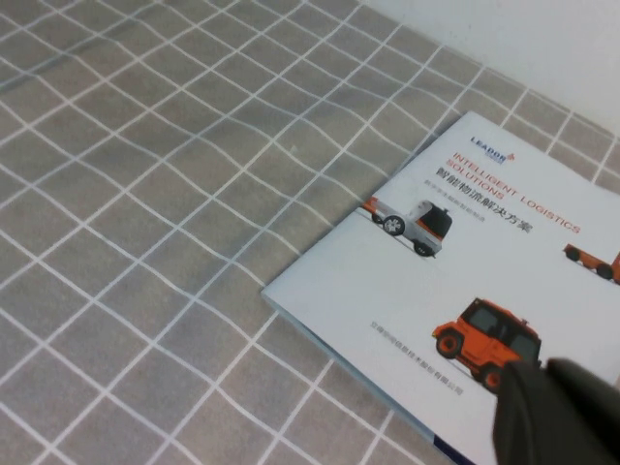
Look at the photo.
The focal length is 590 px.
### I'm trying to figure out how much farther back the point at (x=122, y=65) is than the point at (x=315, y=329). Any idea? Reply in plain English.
By about 4.9 inches.

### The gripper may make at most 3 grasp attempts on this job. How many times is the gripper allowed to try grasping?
It is allowed at most 3 grasp attempts.

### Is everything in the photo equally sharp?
No, the image is a little soft overall and the dark shape at the bottom right is blurry.

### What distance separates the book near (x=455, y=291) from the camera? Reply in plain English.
About 16.8 inches.

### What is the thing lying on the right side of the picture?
A printed brochure

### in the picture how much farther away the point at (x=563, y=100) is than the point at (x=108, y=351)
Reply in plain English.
9.3 inches farther.

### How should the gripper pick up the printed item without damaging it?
Gently by an edge, without creasing it

